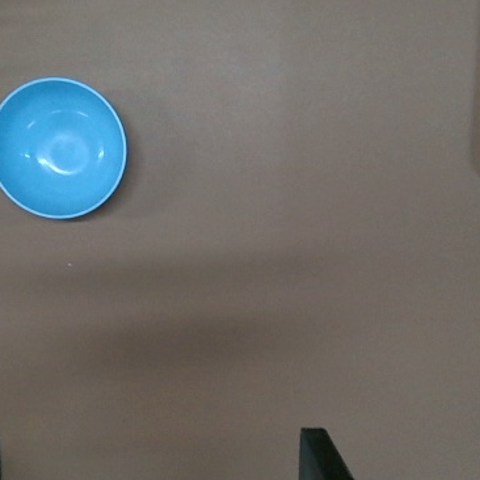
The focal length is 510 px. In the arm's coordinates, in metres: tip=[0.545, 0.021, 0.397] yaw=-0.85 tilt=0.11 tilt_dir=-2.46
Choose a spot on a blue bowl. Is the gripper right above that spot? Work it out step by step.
Blue bowl: pixel (55, 137)
Where the gripper would land: (175, 229)
Offset right in the picture ≈ -0.123 m
Offset up in the picture ≈ 0.103 m
Picture right, in the arm's axes = (cos(yaw), sin(yaw)) = (cos(-0.85), sin(-0.85)) = (0.660, -0.751)
Picture up, in the arm's axes = (-sin(yaw), cos(yaw)) = (0.751, 0.660)
Move = offset right × picture right + offset up × picture up = -0.123 × (0.660, -0.751) + 0.103 × (0.751, 0.660) = (-0.004, 0.160) m
Target = tip + move = (0.545, 0.021) + (-0.004, 0.160) = (0.541, 0.181) m
Distance to move = √((-0.004)² + 0.160²) = 0.160 m
Lined up (within 0.02 m)? 0.160 ≥ 0.02, so no
